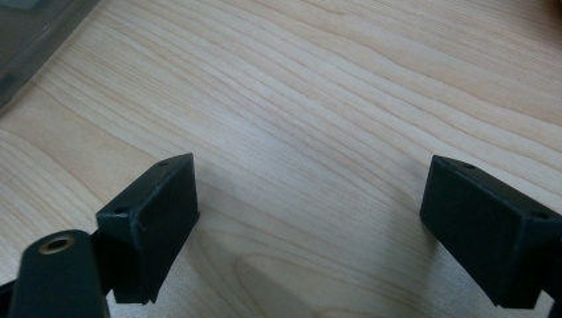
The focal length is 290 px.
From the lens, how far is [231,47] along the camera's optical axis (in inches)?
5.51

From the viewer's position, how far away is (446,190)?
3.15 inches

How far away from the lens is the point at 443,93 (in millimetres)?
126

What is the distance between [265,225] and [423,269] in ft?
0.175

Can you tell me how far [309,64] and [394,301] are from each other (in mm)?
102

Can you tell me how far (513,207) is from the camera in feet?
0.199

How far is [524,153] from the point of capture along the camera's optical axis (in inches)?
4.41

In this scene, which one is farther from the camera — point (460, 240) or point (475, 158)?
point (475, 158)

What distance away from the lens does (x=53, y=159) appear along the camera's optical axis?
112 mm

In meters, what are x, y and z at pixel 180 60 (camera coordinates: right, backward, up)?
(-0.047, -0.136, 0.047)

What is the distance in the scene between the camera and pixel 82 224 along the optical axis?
0.328ft

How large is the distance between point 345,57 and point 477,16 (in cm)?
7.9

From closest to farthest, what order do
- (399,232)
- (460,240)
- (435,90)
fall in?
(460,240) → (399,232) → (435,90)

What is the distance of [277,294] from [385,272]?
3.5 cm

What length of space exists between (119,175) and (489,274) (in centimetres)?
11.9

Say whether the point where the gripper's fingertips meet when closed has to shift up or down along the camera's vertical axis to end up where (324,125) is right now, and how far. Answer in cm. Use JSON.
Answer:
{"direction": "up", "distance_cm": 2.0}

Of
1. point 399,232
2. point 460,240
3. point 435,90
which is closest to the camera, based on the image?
point 460,240

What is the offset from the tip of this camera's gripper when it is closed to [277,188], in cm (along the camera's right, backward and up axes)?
(-1.0, 0.7, -0.5)

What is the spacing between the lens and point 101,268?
5.9 centimetres

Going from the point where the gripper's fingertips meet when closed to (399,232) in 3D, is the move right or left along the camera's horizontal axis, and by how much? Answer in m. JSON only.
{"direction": "right", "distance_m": 0.032}

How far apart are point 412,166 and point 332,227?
40 mm

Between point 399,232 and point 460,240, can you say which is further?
point 399,232

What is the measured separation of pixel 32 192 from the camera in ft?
0.345

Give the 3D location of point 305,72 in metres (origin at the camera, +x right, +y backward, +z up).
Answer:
(0.011, -0.132, 0.040)

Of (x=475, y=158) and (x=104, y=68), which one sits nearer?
(x=475, y=158)

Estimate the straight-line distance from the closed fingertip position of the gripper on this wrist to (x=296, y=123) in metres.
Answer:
0.022

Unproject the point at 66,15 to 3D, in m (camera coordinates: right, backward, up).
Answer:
(-0.112, -0.150, 0.075)
